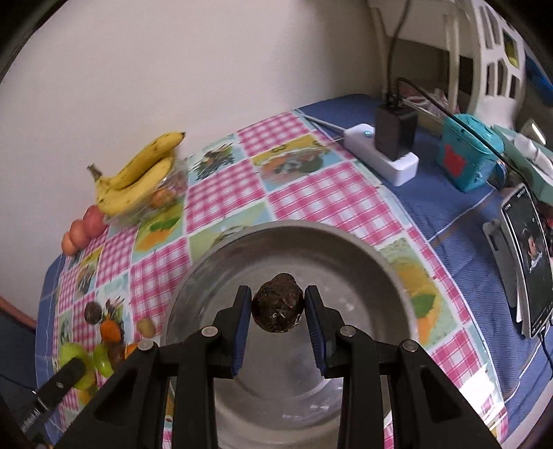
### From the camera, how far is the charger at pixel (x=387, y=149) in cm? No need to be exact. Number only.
22

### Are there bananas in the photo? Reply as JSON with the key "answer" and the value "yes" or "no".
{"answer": "yes"}

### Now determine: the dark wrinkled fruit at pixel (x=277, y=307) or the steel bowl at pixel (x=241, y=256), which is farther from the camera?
steel bowl

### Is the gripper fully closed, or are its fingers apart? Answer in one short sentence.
The fingers are partly open, closed around a dark brown object between them.

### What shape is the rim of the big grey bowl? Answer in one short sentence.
The rim of the bowl is round.

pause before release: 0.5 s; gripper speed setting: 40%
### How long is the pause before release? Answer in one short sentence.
The pause before release is 0.5 s.

